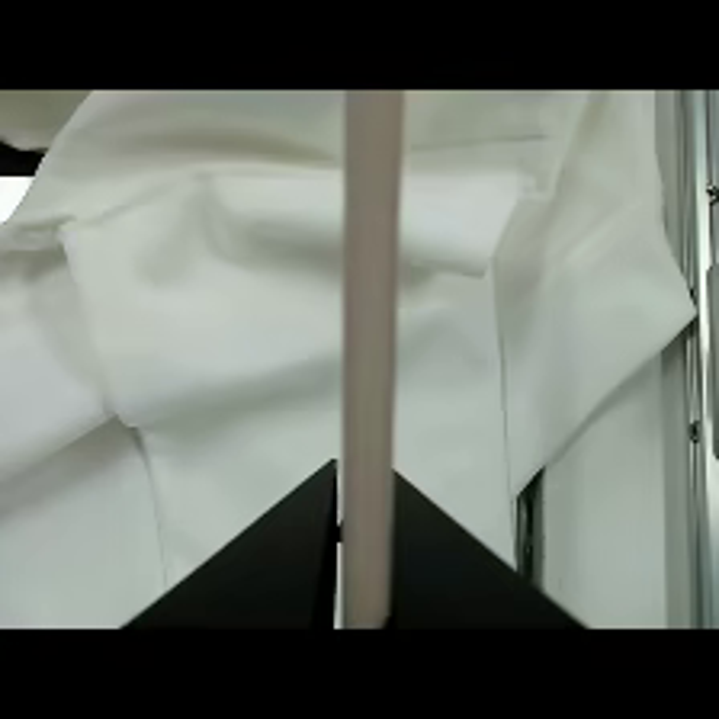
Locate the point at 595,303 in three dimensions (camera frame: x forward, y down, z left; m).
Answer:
(0.368, -0.033, -0.124)

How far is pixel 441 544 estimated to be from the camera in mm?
75

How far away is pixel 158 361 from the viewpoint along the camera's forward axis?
13.92 inches

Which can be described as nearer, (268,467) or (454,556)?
(454,556)

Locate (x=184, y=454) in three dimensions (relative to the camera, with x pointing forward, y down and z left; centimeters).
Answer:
(35.5, 3.8, 7.0)

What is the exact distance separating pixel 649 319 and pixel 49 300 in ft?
0.926

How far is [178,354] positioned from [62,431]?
61 mm

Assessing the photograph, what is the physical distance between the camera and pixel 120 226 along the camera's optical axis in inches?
13.93

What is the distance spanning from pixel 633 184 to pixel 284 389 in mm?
200

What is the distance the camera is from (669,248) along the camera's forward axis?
37.4 cm

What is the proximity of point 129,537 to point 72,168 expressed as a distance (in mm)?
170

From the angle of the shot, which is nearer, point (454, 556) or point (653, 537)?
point (454, 556)

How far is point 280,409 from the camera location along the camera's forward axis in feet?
1.187

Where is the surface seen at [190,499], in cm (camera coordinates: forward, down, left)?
(35.1, 5.8, 6.6)

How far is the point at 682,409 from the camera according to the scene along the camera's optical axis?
377 mm

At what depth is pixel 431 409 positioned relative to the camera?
1.199 feet

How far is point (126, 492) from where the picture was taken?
35.0cm

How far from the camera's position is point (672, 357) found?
0.381 meters

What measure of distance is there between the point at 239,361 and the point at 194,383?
2.3 centimetres

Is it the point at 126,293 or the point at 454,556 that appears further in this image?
the point at 126,293

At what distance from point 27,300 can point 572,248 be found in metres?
0.262
